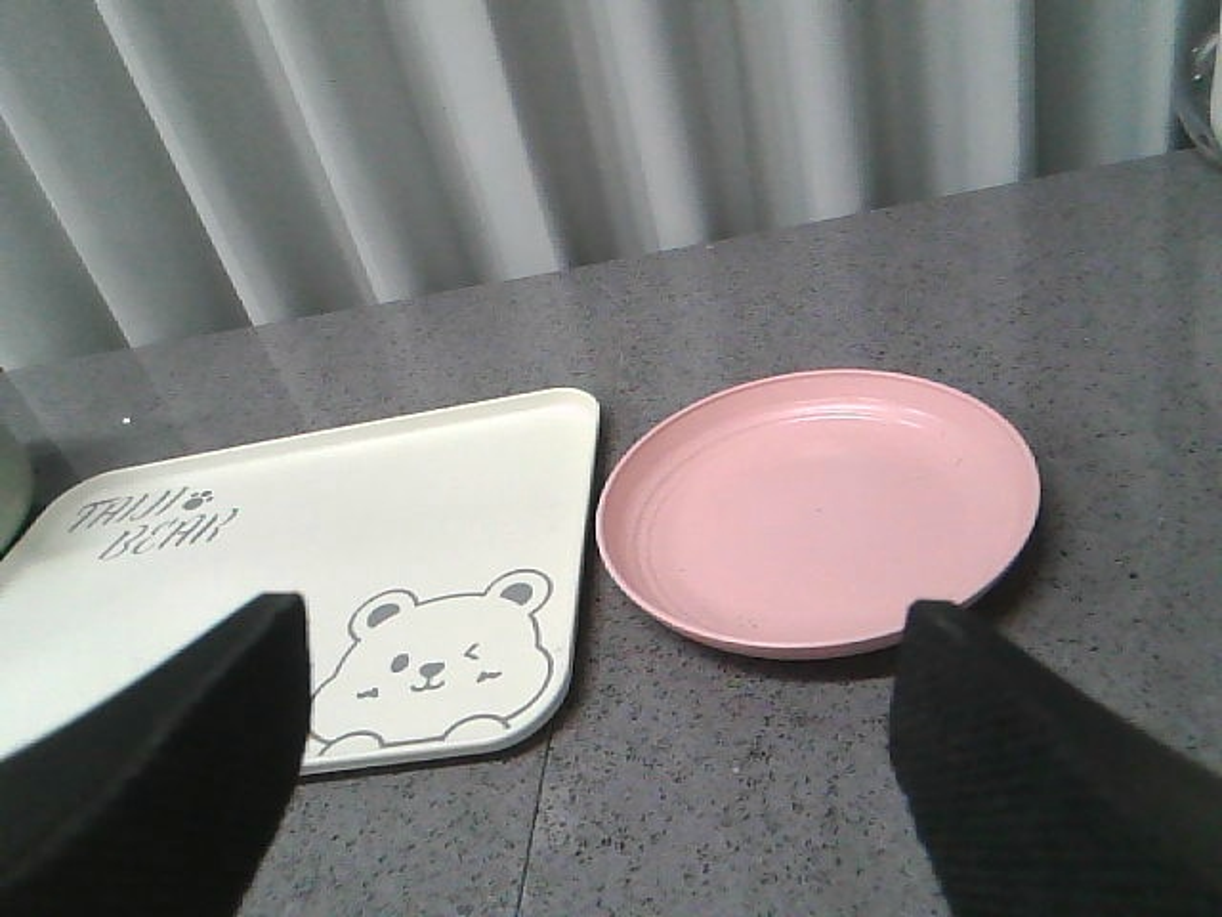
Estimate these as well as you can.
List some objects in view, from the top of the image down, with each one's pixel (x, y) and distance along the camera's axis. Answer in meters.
1. pink oval plate: [804, 514], 0.449 m
2. white bear tray: [434, 556], 0.494 m

